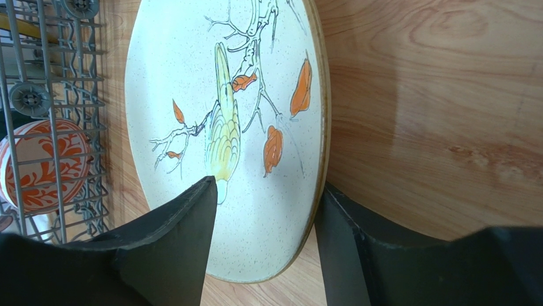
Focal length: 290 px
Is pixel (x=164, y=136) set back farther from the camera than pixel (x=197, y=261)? yep
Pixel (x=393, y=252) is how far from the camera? 5 cm
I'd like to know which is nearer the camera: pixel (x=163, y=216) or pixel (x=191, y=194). pixel (x=163, y=216)
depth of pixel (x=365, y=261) 7 cm
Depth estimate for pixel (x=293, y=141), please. 14 cm
